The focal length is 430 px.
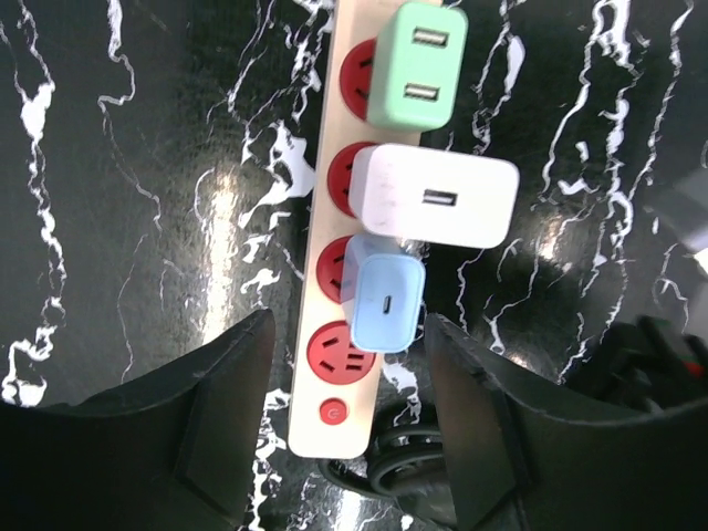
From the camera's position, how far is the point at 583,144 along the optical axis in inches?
9.55

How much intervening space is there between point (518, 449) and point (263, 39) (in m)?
0.21

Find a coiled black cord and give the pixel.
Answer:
(412, 466)

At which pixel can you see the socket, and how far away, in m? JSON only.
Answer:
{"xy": [314, 398], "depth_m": 0.233}

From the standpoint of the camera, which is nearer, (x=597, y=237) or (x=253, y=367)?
(x=253, y=367)

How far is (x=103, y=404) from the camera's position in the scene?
70 millimetres

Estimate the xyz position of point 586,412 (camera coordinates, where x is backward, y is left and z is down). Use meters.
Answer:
(-0.070, -0.038, 0.023)

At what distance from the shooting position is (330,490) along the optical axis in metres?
0.29

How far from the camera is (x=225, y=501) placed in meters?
0.10

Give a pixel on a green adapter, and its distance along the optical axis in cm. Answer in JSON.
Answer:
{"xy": [414, 66], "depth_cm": 15.0}

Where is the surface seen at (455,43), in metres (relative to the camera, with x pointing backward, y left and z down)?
(-0.150, -0.035, -0.079)

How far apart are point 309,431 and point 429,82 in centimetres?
18.6

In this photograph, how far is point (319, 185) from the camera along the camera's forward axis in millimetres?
205

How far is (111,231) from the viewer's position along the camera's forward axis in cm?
22.8

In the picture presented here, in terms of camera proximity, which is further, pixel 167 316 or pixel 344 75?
pixel 167 316

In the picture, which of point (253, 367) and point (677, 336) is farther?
point (677, 336)

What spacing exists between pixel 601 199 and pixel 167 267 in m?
0.25

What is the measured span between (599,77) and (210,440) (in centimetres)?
26.0

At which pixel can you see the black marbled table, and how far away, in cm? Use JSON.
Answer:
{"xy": [133, 165], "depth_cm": 22.0}

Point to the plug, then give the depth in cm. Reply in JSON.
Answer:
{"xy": [437, 197], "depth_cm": 15.1}

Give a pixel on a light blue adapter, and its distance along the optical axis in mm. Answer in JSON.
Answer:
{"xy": [386, 300], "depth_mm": 176}

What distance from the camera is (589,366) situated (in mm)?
159

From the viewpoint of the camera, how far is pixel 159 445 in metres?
0.07
